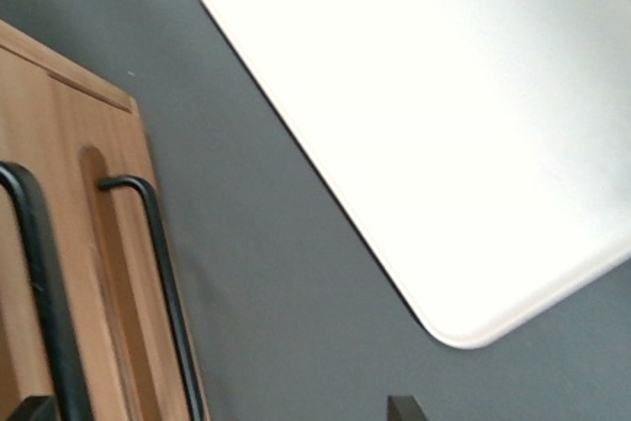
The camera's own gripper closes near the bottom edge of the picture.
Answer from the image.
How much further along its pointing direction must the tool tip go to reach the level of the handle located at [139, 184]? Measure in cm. 20.0 cm.
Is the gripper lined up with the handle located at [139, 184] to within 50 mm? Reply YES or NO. NO.
